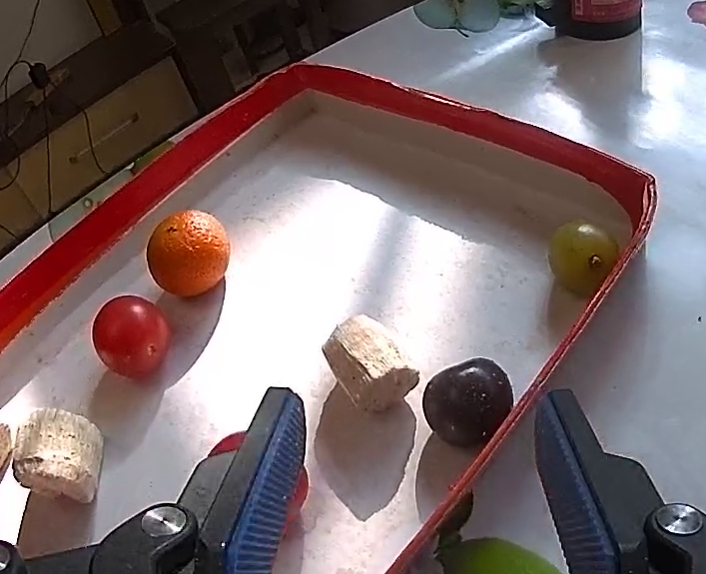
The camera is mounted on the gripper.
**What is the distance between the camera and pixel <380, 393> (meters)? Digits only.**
0.192

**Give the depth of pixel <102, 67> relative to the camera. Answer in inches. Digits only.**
66.0

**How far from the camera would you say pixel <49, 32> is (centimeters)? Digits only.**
175.0

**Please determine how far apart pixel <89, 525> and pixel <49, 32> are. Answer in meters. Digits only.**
2.029

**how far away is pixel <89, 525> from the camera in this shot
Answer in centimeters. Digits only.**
19.7

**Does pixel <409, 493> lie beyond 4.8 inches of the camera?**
yes

